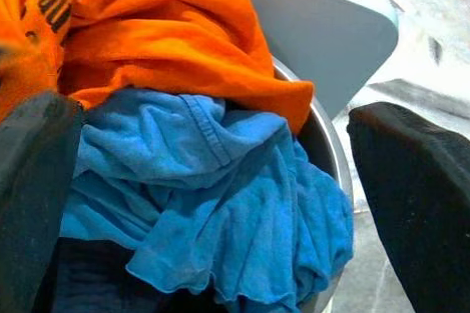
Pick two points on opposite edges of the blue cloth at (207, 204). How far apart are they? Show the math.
Physical span ≈ 12.3 cm
Endpoints: (157, 288), (264, 113)
Span in pixels = √((264 − 157)² + (288 − 113)²) = 205 px
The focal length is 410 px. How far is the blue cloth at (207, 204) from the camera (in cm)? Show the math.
Depth = focal length × physical span ÷ span in pixels = 410 × 12.3 ÷ 205 = 24.6 cm
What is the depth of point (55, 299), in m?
0.233
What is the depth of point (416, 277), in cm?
7.7
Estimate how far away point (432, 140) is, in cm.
7.5
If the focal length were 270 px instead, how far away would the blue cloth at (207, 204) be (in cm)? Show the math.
Depth = focal length × physical span ÷ span in pixels = 270 × 12.3 ÷ 205 = 16.2 cm
